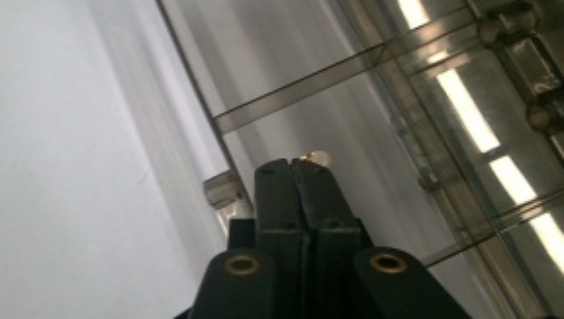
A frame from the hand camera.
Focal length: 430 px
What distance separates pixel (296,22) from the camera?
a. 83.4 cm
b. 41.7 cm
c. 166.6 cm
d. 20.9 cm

d. 20.9 cm

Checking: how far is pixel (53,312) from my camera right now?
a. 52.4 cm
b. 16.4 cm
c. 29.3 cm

b. 16.4 cm

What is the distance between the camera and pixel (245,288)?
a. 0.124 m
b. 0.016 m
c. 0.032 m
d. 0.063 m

d. 0.063 m

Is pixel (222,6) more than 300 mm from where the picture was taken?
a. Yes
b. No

b. No

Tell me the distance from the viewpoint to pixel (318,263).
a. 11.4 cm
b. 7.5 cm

b. 7.5 cm

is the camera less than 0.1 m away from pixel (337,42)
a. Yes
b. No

b. No

